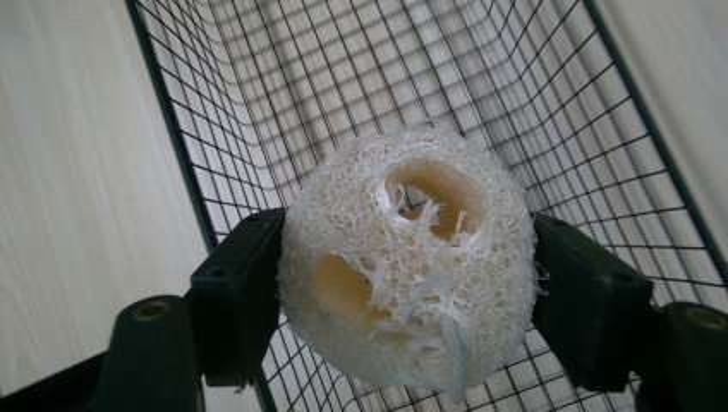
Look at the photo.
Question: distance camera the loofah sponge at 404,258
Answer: 72 mm

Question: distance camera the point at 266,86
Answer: 212 mm

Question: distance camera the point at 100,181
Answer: 219 mm

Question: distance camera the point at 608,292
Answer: 64 mm

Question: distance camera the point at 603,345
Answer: 66 mm

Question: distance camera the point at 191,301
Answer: 66 mm

